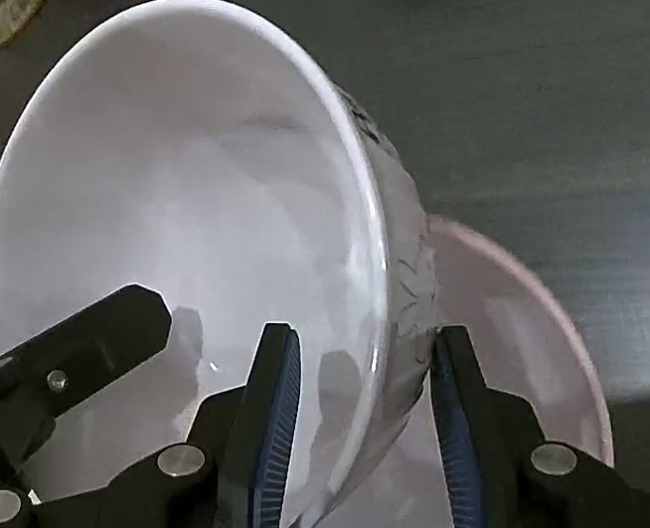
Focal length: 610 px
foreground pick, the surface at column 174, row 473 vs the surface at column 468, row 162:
the surface at column 174, row 473
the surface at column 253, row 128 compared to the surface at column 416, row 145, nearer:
the surface at column 253, row 128
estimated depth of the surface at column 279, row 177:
16.1 centimetres
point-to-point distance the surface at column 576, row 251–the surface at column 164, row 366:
14.3 centimetres
